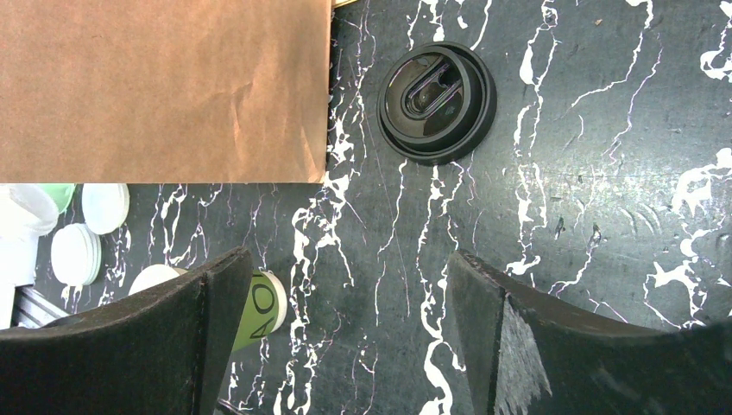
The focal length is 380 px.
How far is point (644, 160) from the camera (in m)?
0.226
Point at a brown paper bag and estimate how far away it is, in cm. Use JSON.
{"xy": [160, 91], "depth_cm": 20.6}
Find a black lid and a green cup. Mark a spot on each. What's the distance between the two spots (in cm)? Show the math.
Black lid: at (438, 88), depth ≈ 26.5 cm
Green cup: at (265, 309), depth ≈ 33.3 cm
Gap in the image plane ≈ 22.4 cm
Depth gap = 33.3 − 26.5 = 6.8 cm
Distance = √(gap in the image plane² + depth gap²) = √(22.4² + 6.8²) = 23.4 cm
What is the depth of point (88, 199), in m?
0.505
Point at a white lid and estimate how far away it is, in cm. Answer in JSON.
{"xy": [105, 196], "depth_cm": 49.3}
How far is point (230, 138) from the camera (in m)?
0.251
